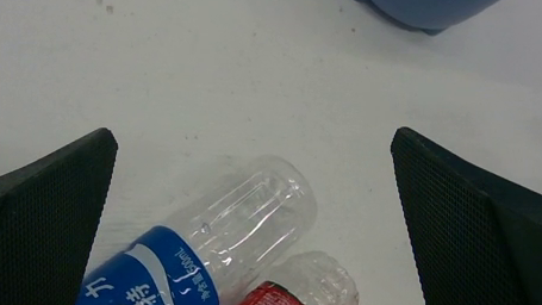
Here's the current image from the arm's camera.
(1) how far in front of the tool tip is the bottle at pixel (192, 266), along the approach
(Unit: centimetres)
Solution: 2 centimetres
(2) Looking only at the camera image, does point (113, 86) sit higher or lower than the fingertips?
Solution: higher
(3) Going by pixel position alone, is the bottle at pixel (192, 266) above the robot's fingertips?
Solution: no
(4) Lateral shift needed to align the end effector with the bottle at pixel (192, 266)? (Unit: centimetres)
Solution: left 4 centimetres
